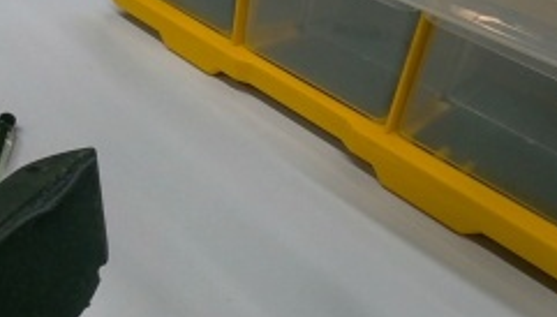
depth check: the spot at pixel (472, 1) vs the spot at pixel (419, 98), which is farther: spot at pixel (419, 98)
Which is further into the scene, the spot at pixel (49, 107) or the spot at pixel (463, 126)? spot at pixel (49, 107)
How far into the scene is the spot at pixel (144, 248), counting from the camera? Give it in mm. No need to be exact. 213
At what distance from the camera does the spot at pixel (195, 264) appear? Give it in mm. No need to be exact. 211
